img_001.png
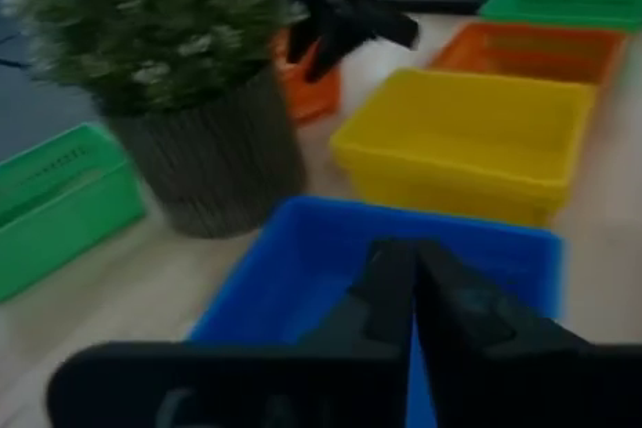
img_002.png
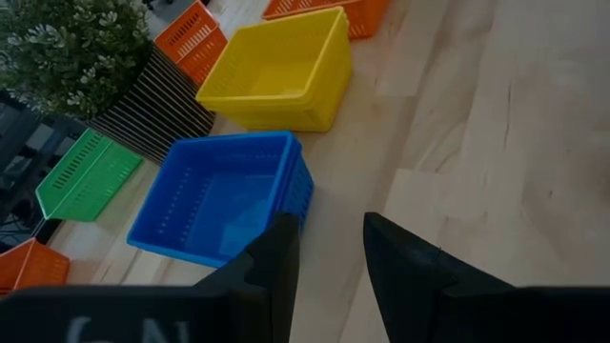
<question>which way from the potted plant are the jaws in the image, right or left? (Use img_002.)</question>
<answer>right</answer>
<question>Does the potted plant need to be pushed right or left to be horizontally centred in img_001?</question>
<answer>right</answer>
